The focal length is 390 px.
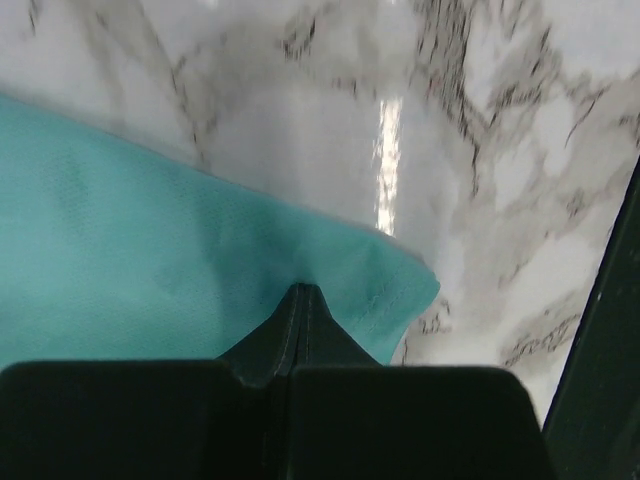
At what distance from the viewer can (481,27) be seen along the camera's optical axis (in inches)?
4.64

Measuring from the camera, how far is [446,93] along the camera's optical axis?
0.411 feet

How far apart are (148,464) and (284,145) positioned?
11.0 centimetres

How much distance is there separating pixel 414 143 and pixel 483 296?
73mm

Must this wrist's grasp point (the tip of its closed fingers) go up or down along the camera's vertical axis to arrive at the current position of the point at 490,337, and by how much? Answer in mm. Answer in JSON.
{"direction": "down", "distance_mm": 22}

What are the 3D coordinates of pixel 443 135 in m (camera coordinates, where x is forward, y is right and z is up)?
(0.131, 0.041, 0.037)

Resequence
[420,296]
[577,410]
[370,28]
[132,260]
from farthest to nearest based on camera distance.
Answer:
[577,410]
[420,296]
[132,260]
[370,28]

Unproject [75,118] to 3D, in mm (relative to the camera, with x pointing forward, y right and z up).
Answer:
(118, -75, 38)

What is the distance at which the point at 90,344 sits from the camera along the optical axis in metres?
0.148

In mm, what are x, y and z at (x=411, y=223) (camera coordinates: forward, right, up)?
(144, 33, 8)

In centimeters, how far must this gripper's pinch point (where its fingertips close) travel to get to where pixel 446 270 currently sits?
5.6

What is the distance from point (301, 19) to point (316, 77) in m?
0.016

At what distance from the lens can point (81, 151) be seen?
0.390 feet

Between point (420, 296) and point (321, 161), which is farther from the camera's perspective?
point (420, 296)

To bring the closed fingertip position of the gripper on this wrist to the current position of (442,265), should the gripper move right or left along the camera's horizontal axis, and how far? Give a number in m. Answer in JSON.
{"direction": "right", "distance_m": 0.053}

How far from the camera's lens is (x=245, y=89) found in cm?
11.9

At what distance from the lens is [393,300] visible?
0.155 m

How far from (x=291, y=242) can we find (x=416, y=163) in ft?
0.168

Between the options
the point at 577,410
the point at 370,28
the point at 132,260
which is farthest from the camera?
the point at 577,410

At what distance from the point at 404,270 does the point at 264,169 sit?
65 mm

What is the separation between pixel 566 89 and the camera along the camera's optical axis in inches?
5.06

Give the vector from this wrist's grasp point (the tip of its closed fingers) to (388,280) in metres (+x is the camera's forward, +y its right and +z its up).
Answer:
(0.002, 0.032, 0.005)

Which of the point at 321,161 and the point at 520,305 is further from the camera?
the point at 520,305

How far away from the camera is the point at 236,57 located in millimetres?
115

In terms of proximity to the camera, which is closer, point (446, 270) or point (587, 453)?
point (446, 270)

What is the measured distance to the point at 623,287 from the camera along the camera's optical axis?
16.8cm

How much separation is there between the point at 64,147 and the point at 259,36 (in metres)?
0.068
